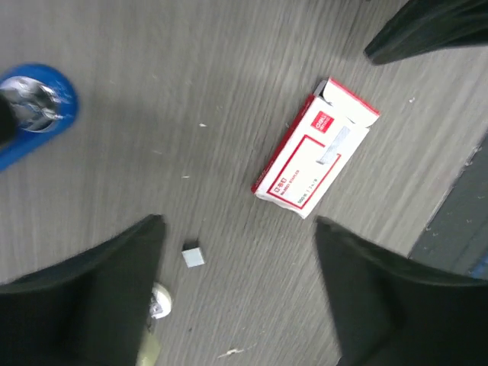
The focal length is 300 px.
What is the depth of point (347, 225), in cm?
20.8
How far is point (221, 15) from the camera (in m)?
0.151
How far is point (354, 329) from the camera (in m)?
0.096
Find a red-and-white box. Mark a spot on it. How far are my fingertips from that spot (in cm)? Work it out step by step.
Where the fingertips would meet: pixel (237, 221), depth ≈ 14.9 cm
Red-and-white box: pixel (332, 122), depth ≈ 16.6 cm
Forward = object depth − fingertip depth = 16.6 − 14.9 = 1.7 cm
Right of the fingertips ≈ 5.2 cm
Down from the fingertips ≈ -5.3 cm
Straight-line distance = √(forward² + right² + down²) = √(1.7² + 5.2² + (-5.3)²) = 7.6 cm
